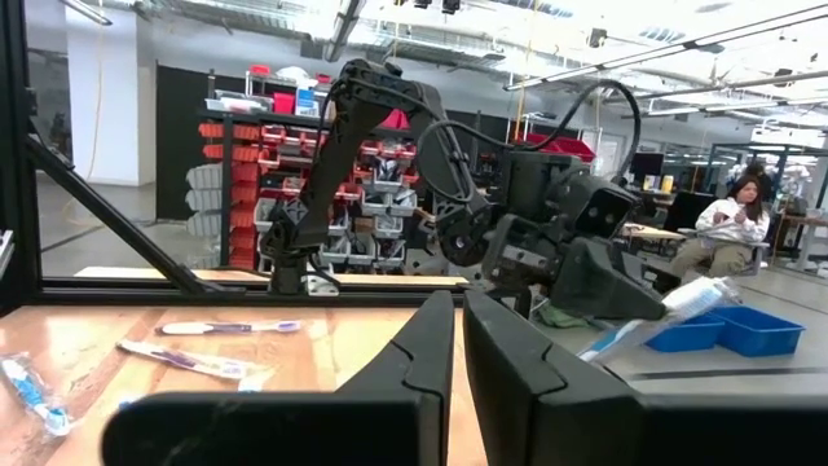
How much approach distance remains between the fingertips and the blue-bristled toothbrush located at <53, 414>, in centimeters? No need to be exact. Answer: 19 centimeters
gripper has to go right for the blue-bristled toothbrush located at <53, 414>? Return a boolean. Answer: false
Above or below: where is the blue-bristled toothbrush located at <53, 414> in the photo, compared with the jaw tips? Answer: below
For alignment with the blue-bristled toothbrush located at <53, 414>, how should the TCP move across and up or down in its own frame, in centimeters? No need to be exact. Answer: left: 33 centimeters; down: 22 centimeters
